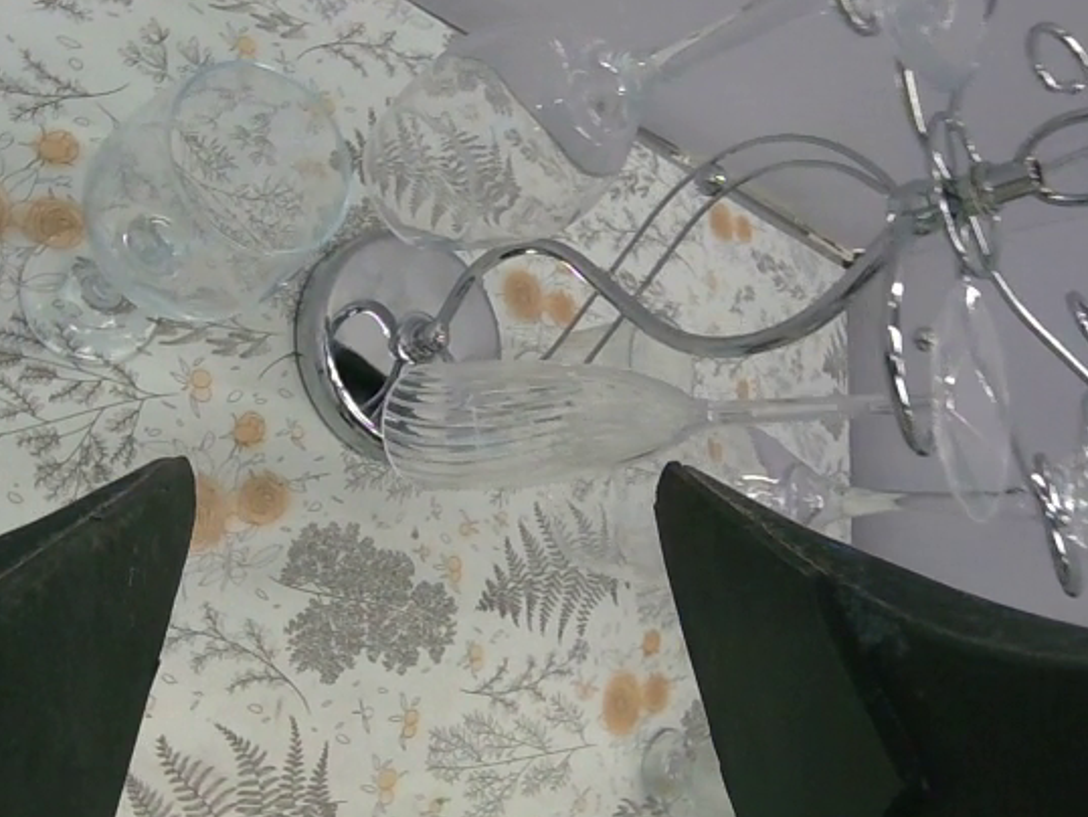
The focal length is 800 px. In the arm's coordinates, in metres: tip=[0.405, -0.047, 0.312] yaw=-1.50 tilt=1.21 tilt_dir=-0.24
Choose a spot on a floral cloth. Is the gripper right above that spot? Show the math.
Floral cloth: pixel (397, 680)
Spot straight below the gripper: (43, 529)
Gap right in the picture: about 0.208 m
Gap up in the picture: about -0.082 m
Picture right, in the arm's axes = (cos(yaw), sin(yaw)) = (cos(-1.50), sin(-1.50)) = (0.071, -0.997)
Picture up, in the arm's axes = (-sin(yaw), cos(yaw)) = (0.997, 0.071)
Move = gap right * picture right + gap up * picture up = 0.208 * (0.071, -0.997) + (-0.082) * (0.997, 0.071) = (-0.067, -0.213) m
New position = tip + move = (0.405, -0.047) + (-0.067, -0.213) = (0.338, -0.260) m
Length of the move = sqrt((-0.067)^2 + (-0.213)^2) = 0.223 m
Lined up (within 0.02 m)? 0.223 >= 0.02, so no
